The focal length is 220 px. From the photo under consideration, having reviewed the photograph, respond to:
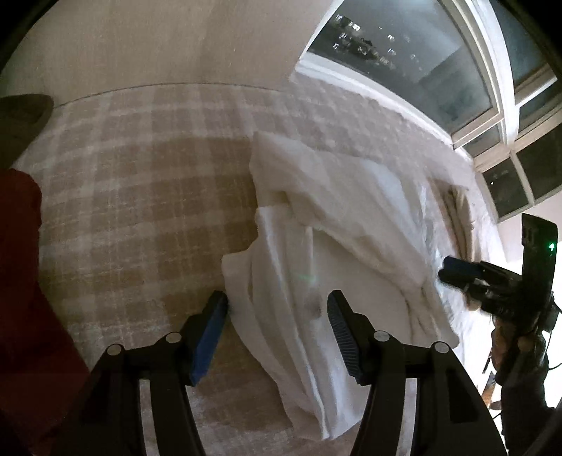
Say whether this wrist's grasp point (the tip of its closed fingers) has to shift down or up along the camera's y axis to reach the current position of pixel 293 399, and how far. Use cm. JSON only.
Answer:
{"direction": "down", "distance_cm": 6.2}

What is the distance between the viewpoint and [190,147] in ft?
0.447

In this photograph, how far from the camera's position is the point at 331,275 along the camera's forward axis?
12.5 centimetres

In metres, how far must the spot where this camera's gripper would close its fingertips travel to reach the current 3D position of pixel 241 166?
0.090

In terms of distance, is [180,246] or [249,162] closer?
[180,246]

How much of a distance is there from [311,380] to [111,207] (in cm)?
15.2

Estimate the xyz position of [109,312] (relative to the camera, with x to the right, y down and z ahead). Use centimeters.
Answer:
(-9.3, 4.2, 8.5)

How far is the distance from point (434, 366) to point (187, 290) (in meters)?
0.122

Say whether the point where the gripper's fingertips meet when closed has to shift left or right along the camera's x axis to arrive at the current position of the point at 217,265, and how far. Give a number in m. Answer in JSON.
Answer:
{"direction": "left", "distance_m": 0.035}

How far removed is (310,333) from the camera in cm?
10.2

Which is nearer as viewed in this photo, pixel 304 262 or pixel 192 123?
pixel 304 262

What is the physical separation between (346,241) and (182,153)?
0.124 meters

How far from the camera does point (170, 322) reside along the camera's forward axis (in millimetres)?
98

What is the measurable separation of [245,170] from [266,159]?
0.085 feet

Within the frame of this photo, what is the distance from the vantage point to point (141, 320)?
9.2cm

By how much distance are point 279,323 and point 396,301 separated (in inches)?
3.74

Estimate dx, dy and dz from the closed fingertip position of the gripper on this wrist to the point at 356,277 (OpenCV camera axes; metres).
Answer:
(0.051, -0.007, 0.002)

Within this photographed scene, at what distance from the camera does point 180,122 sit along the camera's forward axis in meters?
0.139

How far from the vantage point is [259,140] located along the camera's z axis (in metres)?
0.131

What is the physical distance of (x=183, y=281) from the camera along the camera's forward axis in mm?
109

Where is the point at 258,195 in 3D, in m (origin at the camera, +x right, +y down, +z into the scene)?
(-0.013, -0.024, 0.133)

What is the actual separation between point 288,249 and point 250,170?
0.066 m

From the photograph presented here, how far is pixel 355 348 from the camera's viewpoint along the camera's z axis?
71 mm

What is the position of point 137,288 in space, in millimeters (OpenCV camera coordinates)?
(-77, 29, 97)
